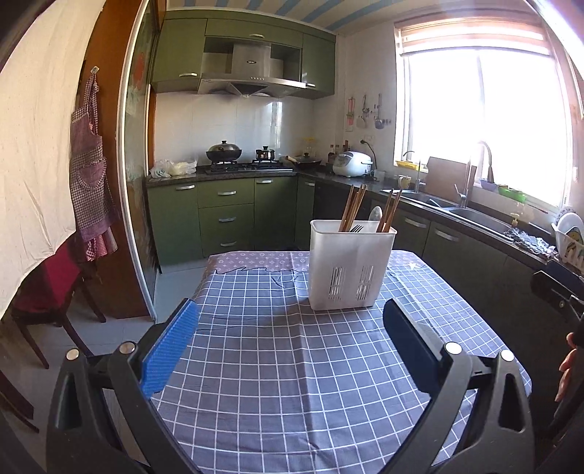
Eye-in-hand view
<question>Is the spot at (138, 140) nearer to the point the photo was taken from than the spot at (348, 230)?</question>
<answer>no</answer>
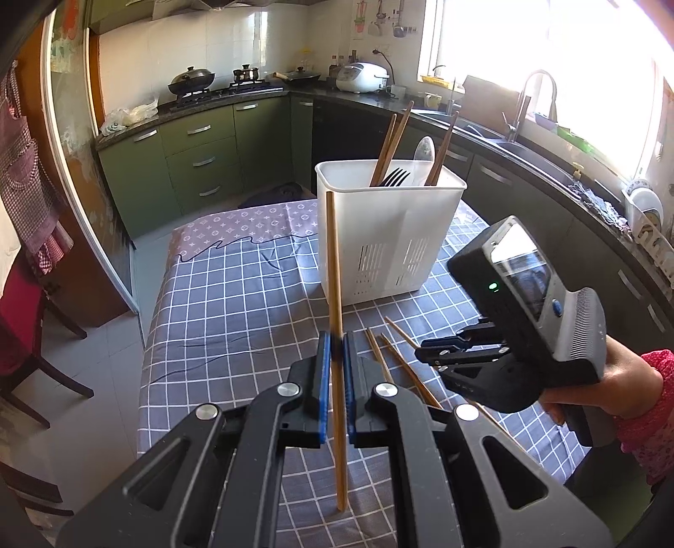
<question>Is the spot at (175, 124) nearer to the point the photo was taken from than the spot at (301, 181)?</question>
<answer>yes</answer>
